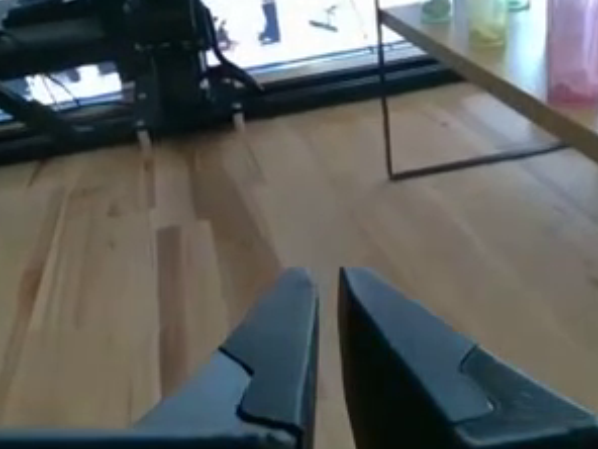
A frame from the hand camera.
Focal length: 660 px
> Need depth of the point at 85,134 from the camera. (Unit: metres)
0.716 metres
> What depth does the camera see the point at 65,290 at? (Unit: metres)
0.473 metres
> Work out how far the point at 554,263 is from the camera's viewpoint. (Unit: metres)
0.439 metres
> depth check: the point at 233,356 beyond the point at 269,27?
no
